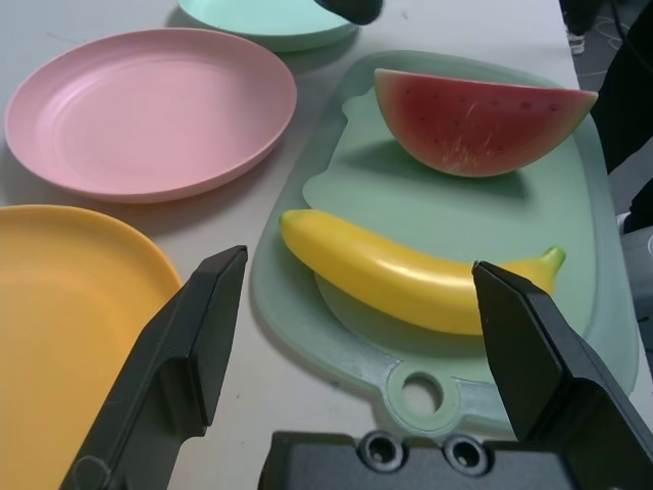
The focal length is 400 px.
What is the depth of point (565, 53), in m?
0.413
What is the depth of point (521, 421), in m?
0.093
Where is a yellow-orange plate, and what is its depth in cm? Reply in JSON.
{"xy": [85, 280], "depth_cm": 22.5}
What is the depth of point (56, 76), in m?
0.310
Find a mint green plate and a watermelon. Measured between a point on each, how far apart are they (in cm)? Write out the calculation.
Mint green plate: at (280, 25), depth ≈ 41.9 cm
Watermelon: at (470, 128), depth ≈ 27.2 cm
Difference across the image ≈ 21.1 cm
Depth difference = 41.9 - 27.2 = 14.7 cm
Straight-line distance = √(difference across the image² + depth difference²) = √(21.1² + 14.7²) = 25.7 cm
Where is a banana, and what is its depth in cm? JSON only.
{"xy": [424, 290], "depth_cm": 20.2}
